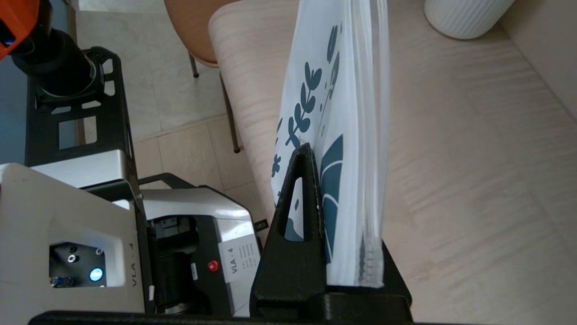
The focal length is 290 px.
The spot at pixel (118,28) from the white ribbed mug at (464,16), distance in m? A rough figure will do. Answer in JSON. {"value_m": 1.79}
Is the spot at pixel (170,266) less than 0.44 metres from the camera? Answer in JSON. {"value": false}
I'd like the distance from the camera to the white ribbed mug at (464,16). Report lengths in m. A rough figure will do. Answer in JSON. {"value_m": 0.35}
